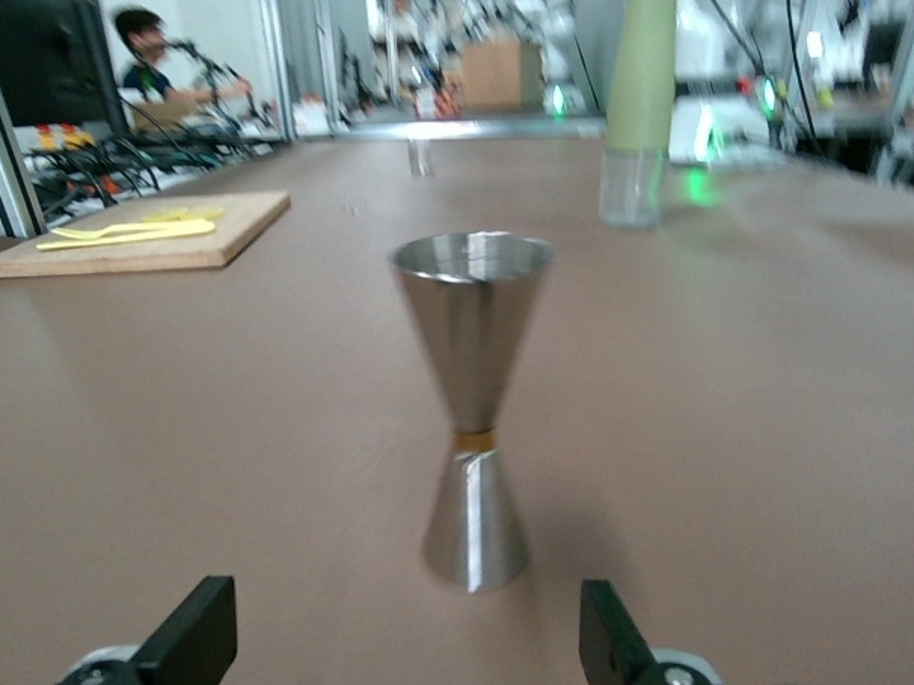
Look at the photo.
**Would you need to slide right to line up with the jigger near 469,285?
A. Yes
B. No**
A

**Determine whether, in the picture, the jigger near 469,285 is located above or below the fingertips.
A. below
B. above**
B

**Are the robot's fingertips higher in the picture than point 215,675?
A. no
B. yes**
B

